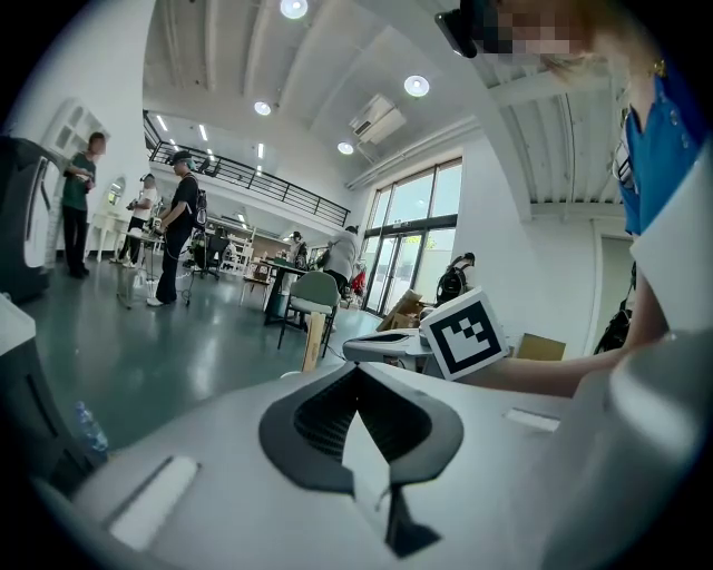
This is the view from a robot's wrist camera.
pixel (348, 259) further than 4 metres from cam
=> No
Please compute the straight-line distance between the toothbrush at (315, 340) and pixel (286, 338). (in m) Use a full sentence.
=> A straight line from the toothbrush at (315, 340) to pixel (286, 338) would be 1.63 metres long.
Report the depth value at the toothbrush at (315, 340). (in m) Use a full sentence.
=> The z-distance from the camera to the toothbrush at (315, 340) is 0.30 metres.
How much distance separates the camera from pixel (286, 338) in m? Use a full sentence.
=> The estimated depth of pixel (286, 338) from the camera is 1.69 metres.
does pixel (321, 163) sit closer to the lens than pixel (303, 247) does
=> No
